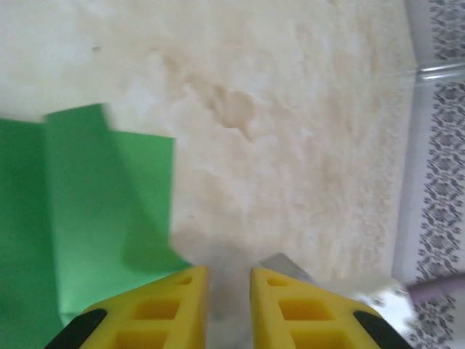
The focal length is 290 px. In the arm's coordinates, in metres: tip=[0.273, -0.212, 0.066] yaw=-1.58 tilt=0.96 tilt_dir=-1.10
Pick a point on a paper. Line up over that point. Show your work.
Paper: pixel (88, 219)
Where the gripper would land: (135, 248)
Gap right in the image: about -0.020 m
Gap up in the image: about 0.017 m
Image right, in the arm's axes = (cos(yaw), sin(yaw)) = (cos(-1.58), sin(-1.58)) = (-0.009, -1.000)
Image up, in the arm's axes = (-sin(yaw), cos(yaw)) = (1.000, -0.009)
Move = gap right * image right + gap up * image up = -0.020 * (-0.009, -1.000) + 0.017 * (1.000, -0.009) = (0.017, 0.020) m
New position = tip + move = (0.273, -0.212) + (0.017, 0.020) = (0.290, -0.192) m
Length of the move = sqrt(0.017^2 + 0.020^2) = 0.026 m
Lined up to begin with (within 0.02 m)? 0.026 >= 0.02, so no
